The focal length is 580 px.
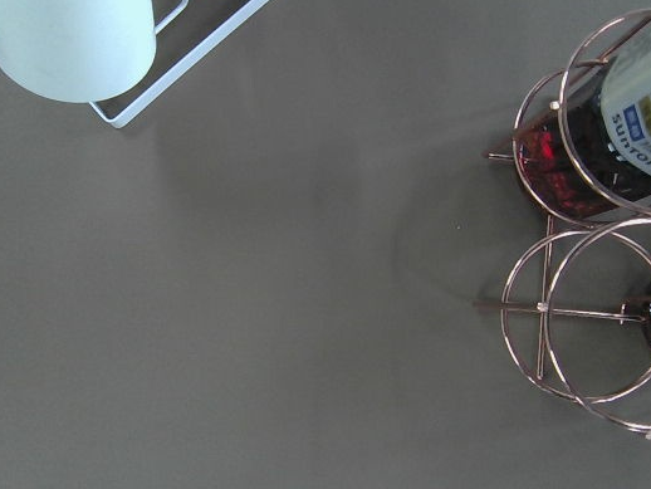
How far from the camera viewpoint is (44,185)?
1.165 ft

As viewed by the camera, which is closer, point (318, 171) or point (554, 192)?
point (554, 192)

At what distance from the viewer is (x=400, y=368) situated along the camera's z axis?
34.9 cm

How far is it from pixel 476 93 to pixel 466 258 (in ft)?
0.329

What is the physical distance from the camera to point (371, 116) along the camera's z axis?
358 mm

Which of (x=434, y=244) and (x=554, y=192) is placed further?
(x=434, y=244)

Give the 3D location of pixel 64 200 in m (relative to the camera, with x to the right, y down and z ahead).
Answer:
(-0.160, -0.027, 0.354)

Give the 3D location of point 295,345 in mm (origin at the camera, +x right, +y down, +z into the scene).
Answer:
(-18, 60, 350)

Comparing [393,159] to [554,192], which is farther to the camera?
[393,159]

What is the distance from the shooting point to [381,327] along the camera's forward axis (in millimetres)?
350

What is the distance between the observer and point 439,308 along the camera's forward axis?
1.153 ft

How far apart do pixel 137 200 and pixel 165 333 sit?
0.083 m

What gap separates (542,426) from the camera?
34.7 cm

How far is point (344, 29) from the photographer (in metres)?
0.361

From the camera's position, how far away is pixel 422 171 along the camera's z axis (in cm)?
35.6

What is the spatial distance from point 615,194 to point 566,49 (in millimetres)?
126

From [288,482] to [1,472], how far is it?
0.568ft

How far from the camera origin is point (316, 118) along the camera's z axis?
0.358 meters

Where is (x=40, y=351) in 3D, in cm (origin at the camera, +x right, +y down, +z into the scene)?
(-17.3, 6.5, 34.9)

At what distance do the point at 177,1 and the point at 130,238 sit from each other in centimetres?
14.7

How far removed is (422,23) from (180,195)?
182 millimetres
